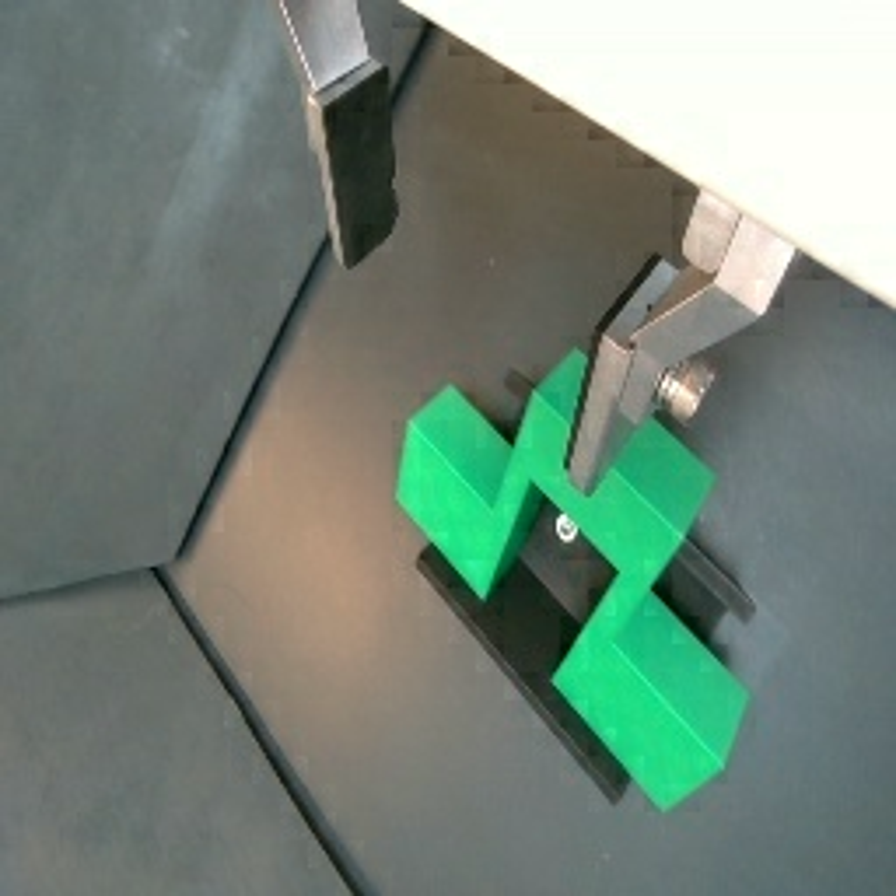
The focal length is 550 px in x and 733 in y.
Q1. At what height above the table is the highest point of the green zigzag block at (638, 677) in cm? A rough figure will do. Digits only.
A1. 9

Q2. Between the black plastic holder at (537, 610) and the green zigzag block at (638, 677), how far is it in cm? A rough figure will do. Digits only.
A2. 6

